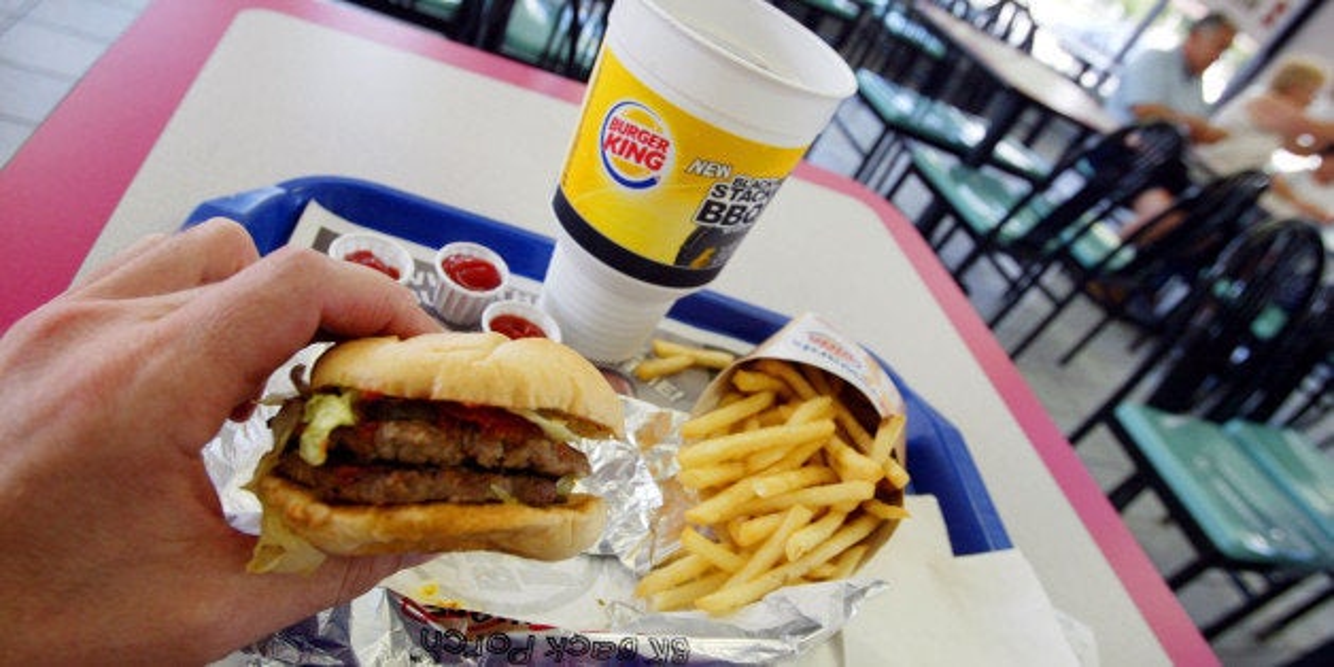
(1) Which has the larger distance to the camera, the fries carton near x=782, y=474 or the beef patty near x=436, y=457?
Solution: the fries carton
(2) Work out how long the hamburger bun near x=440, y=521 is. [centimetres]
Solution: 10.3 cm
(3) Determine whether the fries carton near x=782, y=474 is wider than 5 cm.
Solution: yes
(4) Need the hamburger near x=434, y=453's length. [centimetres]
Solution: 10.8 cm
